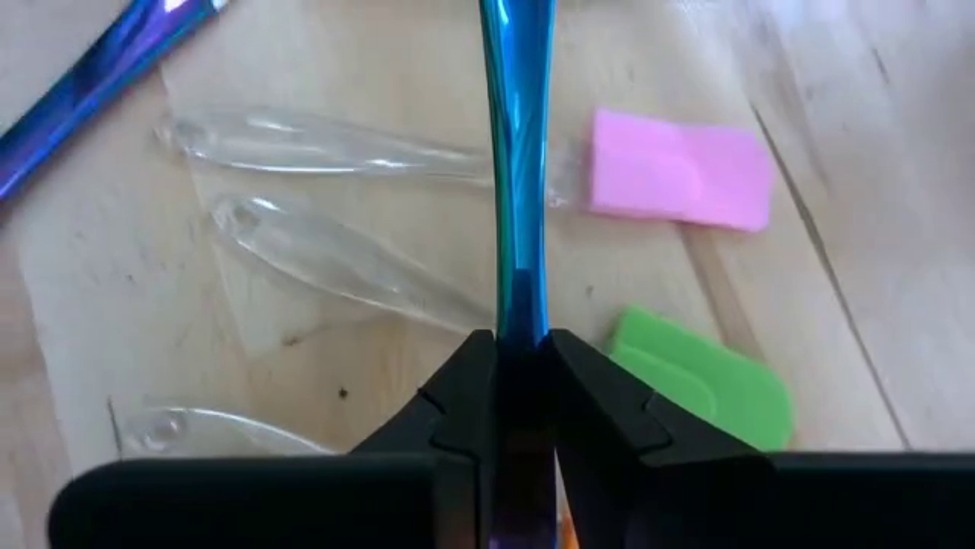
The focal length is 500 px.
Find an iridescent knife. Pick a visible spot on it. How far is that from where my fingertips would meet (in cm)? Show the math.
Where the fingertips would meet: pixel (534, 357), depth ≈ 10.9 cm
Iridescent knife: pixel (154, 23), depth ≈ 14.1 cm
Ahead = object depth - fingertip depth = 14.1 - 10.9 = 3.2 cm
Right of the fingertips ≈ -10.6 cm
Down from the fingertips ≈ -9.0 cm
Straight-line distance = sqrt(ahead^2 + right^2 + down^2) = sqrt(3.2^2 + (-10.6)^2 + (-9.0)^2) = 14.3 cm
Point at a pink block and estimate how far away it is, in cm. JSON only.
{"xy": [675, 173], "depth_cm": 15.4}
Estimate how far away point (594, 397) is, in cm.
7.4
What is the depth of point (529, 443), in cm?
9.3
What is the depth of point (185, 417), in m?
0.127
